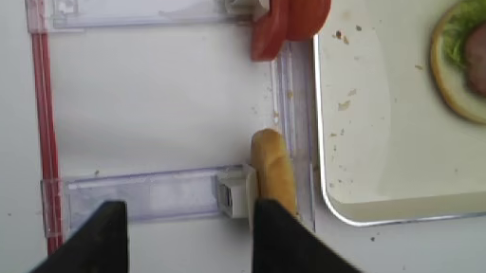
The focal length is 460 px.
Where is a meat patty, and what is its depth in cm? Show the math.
Pixel: (475, 48)
Endpoints: (477, 27), (477, 93)
Size in the image = 93 − 27 = 66 px
Real size ≈ 4.5 cm
Depth = focal length × real size ÷ size in the image = 460 × 4.5 ÷ 66 = 31.4 cm
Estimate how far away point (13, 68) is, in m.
0.315
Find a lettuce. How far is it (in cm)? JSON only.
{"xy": [473, 11], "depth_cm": 31.6}
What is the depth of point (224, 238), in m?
0.335
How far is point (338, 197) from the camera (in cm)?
34.1
